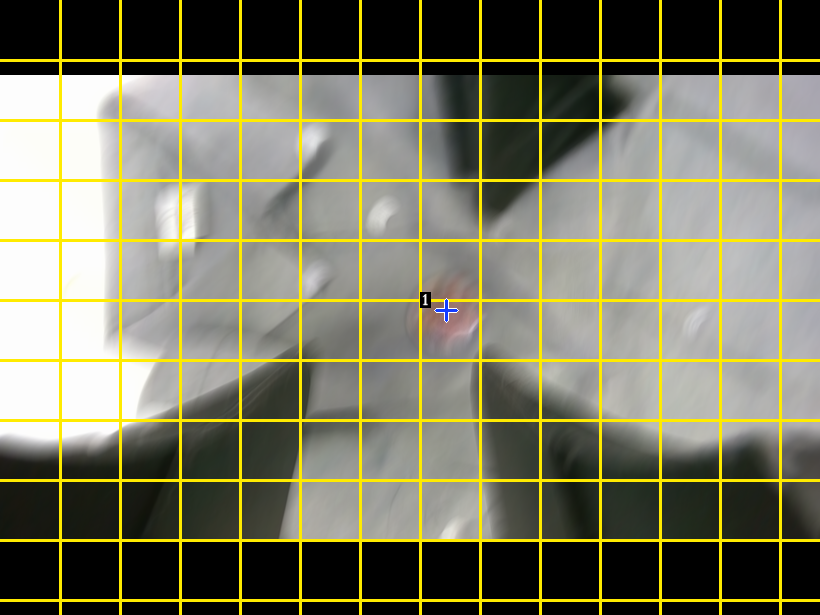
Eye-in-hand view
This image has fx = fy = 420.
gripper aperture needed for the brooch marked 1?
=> about 4.3 cm
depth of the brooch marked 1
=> about 24.5 cm
